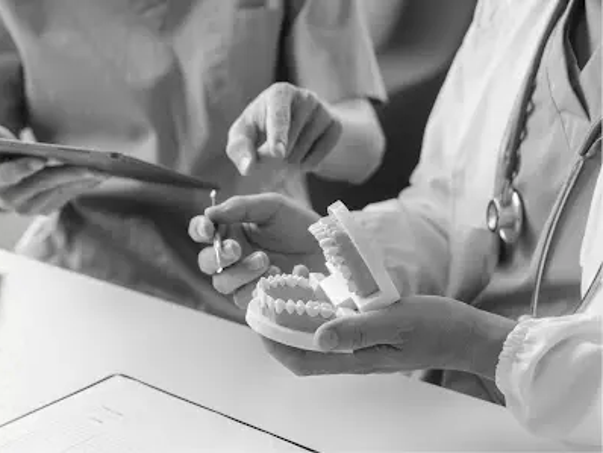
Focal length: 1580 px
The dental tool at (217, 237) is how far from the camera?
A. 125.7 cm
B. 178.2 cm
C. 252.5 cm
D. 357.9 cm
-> A
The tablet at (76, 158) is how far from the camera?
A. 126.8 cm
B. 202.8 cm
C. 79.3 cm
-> A
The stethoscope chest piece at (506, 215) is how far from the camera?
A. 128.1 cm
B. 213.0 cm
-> A
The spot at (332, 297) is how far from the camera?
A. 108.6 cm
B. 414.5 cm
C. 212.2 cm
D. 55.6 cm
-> A
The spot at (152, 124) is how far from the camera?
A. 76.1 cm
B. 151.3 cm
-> B
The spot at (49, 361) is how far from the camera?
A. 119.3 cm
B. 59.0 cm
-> A
